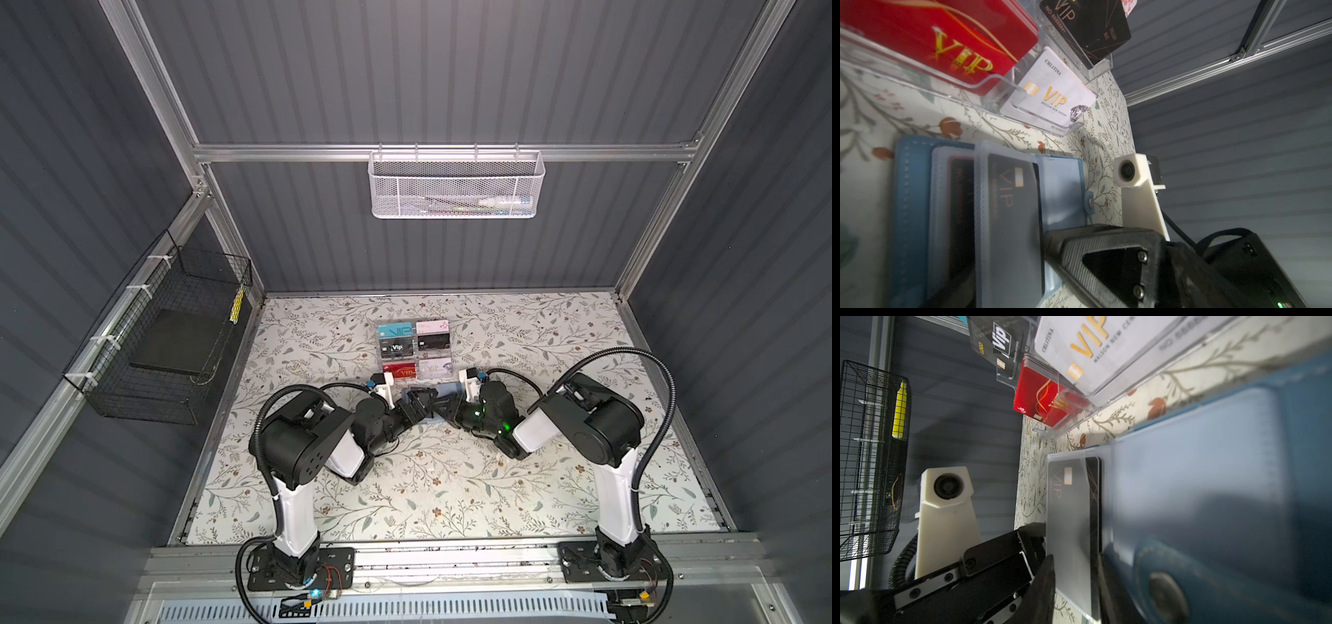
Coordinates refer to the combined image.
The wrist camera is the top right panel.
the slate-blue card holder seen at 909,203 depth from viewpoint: 3 inches.
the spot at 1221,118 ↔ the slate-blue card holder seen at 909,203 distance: 32 inches.
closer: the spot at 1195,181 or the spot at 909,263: The spot at 909,263.
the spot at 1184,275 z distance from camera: 3 inches.
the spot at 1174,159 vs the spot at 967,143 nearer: The spot at 967,143.
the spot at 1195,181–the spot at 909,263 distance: 29 inches.
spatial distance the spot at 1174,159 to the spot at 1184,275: 26 inches.
